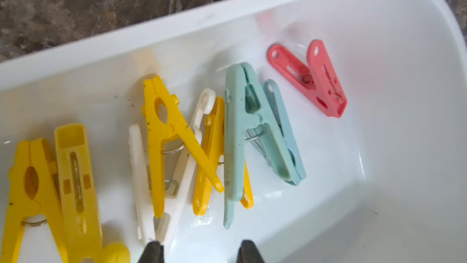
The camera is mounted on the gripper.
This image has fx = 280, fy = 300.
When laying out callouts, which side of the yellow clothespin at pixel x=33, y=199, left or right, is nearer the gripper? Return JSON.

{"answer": "right"}

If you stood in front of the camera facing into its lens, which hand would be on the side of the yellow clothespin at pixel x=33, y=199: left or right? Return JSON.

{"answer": "right"}

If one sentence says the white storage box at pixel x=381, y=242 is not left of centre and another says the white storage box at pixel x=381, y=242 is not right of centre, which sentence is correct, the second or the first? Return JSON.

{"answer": "the first"}

